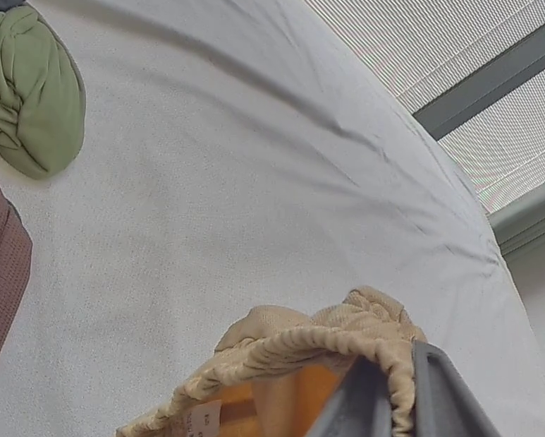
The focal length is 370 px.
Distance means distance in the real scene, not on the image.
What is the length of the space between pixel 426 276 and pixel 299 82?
436 mm

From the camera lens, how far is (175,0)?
47.7 cm

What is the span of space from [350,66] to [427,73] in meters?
0.506

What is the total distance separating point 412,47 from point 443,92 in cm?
26.8

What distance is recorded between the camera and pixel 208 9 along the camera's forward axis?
530 mm

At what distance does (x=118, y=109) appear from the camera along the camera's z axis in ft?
1.124

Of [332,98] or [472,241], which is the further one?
[472,241]

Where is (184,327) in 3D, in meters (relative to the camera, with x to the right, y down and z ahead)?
(-0.071, 0.085, 0.296)

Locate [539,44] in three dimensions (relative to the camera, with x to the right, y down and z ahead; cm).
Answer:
(100.0, -66.5, 103.3)

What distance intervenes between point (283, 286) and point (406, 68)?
1.193m

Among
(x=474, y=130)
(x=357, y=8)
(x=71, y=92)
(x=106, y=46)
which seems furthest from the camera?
(x=474, y=130)

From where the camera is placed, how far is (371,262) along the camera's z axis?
53.2 cm

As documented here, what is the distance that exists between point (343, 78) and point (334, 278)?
608mm

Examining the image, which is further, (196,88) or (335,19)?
(335,19)

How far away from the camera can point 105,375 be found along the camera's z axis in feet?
0.783

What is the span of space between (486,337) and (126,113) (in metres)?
0.769

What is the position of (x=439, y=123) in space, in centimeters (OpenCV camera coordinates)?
(65.9, -37.8, 131.9)

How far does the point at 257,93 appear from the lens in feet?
1.735

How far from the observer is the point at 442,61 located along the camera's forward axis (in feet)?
4.005

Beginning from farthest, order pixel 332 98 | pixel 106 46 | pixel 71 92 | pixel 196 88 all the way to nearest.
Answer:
pixel 332 98 → pixel 196 88 → pixel 106 46 → pixel 71 92

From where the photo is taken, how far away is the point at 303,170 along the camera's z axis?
0.525m

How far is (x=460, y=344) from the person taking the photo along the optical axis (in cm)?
59.2

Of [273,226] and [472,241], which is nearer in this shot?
[273,226]
